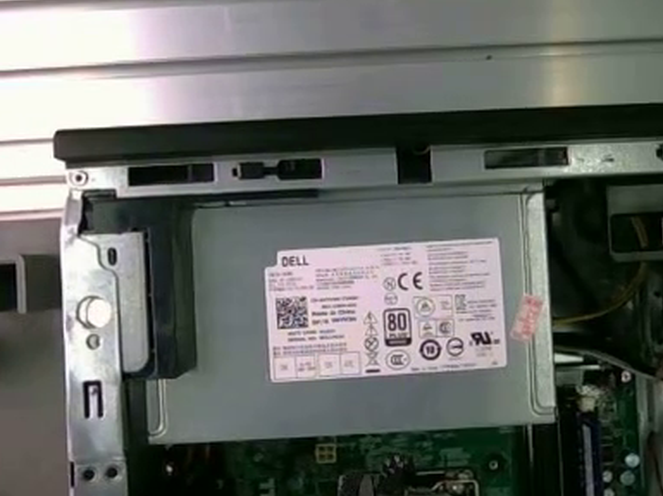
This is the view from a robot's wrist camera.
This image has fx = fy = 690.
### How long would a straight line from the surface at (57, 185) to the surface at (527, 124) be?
roughly 26.9 cm

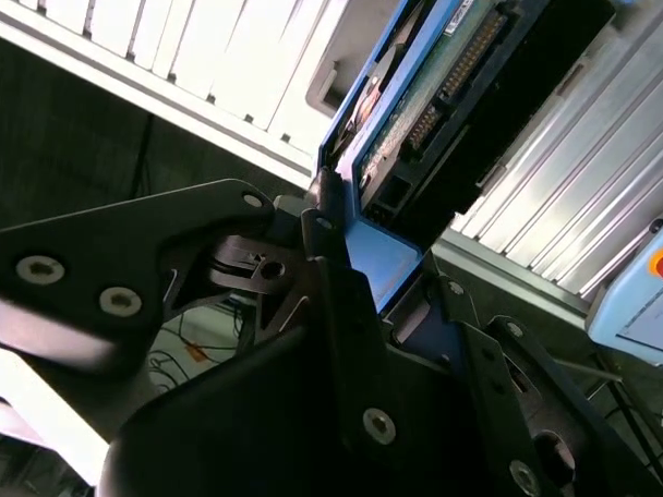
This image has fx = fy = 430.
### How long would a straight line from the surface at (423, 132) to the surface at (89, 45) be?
roughly 39.9 cm

